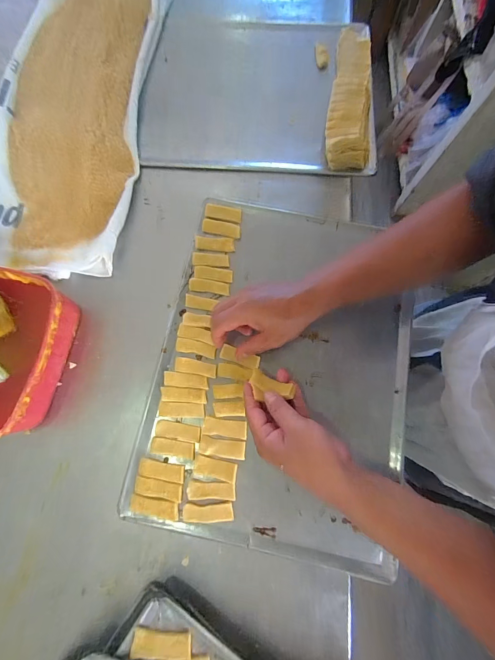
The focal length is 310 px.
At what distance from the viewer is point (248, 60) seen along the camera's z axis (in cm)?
55.7

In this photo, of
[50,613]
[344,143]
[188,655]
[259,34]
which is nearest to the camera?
[188,655]

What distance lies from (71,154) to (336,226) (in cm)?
42.0

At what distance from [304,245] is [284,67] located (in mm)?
360

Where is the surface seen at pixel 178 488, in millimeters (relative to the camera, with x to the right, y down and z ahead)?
(-82, 188, 389)

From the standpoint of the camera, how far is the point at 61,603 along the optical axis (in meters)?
0.368

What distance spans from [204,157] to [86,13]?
1.269ft

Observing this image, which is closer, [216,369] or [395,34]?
[216,369]

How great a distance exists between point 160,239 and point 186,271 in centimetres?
7.9

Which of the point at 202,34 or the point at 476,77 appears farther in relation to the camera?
the point at 476,77

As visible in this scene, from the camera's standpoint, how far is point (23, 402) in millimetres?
362

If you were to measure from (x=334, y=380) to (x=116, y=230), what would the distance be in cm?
38.2

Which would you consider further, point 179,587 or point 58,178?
point 58,178

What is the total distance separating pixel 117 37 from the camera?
0.558m

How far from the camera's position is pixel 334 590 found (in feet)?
1.229

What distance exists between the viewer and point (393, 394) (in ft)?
1.349

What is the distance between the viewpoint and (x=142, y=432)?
15.91 inches

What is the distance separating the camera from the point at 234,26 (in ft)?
1.916

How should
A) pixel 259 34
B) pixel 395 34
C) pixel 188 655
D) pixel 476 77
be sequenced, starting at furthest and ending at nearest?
pixel 395 34
pixel 476 77
pixel 259 34
pixel 188 655

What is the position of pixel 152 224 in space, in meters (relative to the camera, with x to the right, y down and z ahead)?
(-0.148, -0.169, 0.487)

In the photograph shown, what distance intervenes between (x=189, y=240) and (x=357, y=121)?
325 millimetres

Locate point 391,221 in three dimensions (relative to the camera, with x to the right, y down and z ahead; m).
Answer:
(0.669, -0.513, 1.413)

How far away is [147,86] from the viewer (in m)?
0.542
